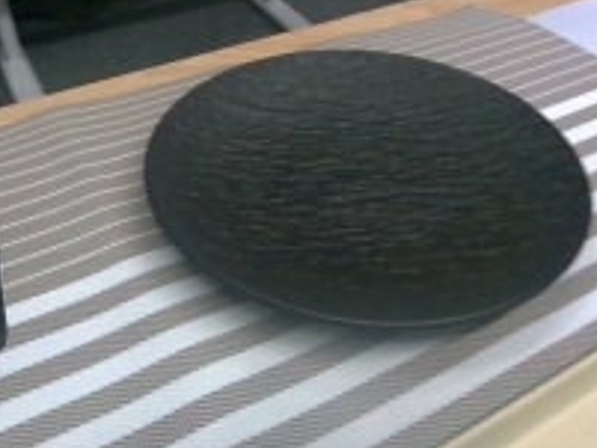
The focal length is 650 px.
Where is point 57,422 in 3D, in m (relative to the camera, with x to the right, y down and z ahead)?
(-0.086, 0.071, 0.227)

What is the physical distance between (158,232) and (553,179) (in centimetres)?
18.9

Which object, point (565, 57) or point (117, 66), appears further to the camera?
point (117, 66)

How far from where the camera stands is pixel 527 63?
0.437 meters

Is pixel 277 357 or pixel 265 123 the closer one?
pixel 277 357

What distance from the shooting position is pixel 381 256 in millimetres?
283

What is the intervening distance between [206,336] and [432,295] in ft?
0.297

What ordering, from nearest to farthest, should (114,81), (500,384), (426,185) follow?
(500,384) → (426,185) → (114,81)

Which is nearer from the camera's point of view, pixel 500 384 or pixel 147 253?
pixel 500 384

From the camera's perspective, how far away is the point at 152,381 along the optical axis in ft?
0.792

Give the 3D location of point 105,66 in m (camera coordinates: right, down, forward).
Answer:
(-0.500, -0.407, 1.625)

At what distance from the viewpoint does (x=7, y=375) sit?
9.46 inches

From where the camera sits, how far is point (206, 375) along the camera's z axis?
0.244 metres

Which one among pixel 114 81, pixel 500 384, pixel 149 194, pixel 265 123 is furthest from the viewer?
pixel 114 81

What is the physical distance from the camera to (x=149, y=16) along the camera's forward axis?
1.845 m

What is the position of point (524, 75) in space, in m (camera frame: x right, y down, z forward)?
(0.146, -0.097, 0.426)

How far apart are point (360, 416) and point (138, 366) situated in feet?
0.281

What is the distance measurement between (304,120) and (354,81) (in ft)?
0.148

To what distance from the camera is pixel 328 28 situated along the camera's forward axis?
1.658 ft

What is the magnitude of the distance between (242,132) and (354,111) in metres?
0.068

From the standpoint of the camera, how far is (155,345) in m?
0.253

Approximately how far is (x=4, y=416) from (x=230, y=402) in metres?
0.081

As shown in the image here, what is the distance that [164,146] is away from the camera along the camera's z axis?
1.030 feet
